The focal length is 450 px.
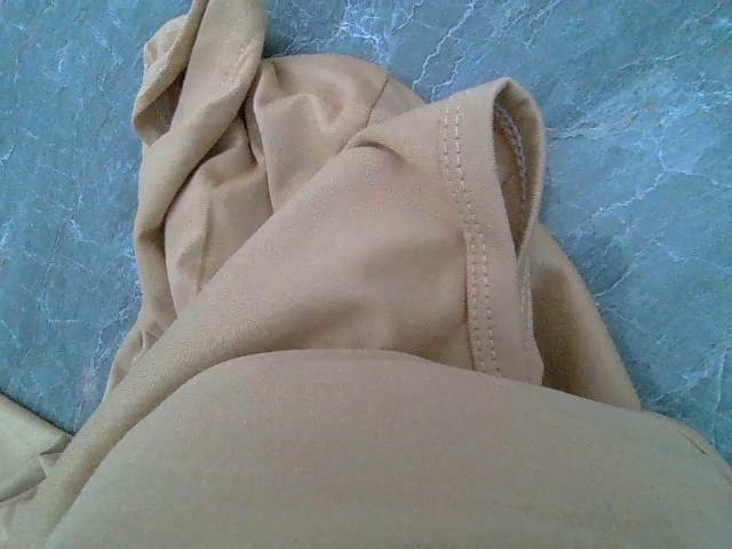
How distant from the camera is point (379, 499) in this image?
63mm

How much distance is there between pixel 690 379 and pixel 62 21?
1.039 ft

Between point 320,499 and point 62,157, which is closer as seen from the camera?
point 320,499

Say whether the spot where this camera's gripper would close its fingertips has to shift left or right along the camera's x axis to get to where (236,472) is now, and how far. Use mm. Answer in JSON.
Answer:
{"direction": "left", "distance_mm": 20}

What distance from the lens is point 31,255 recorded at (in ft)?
0.79

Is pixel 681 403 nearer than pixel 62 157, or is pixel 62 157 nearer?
pixel 681 403

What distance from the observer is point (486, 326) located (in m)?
0.11

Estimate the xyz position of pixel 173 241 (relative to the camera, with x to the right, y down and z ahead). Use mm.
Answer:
(-72, -11, 163)

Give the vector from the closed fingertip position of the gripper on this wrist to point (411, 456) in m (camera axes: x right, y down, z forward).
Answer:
(0.006, -0.007, -0.025)

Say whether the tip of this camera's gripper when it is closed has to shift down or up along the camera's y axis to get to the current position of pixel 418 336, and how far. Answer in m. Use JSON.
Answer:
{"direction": "up", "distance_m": 0.020}

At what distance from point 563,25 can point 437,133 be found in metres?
0.07

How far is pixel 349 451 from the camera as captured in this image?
68mm

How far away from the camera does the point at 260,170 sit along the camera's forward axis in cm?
15.9

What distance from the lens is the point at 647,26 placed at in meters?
0.13

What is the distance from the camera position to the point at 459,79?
149mm

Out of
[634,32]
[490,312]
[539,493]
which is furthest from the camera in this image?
[634,32]

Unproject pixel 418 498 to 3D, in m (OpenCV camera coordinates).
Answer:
(0.007, 0.033, 0.064)

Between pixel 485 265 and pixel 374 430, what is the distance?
0.05 m

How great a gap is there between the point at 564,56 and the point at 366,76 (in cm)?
6.1

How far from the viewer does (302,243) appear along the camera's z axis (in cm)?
10.9

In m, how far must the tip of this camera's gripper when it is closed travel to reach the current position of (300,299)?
0.03

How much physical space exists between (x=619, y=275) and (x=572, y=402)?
0.07 m

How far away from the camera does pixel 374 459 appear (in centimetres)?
6.7

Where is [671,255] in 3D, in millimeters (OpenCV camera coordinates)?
(85, -4, 125)

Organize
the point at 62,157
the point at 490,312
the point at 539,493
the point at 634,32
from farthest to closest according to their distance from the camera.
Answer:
the point at 62,157, the point at 634,32, the point at 490,312, the point at 539,493

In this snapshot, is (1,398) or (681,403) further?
(1,398)

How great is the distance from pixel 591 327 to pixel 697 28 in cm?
8.8
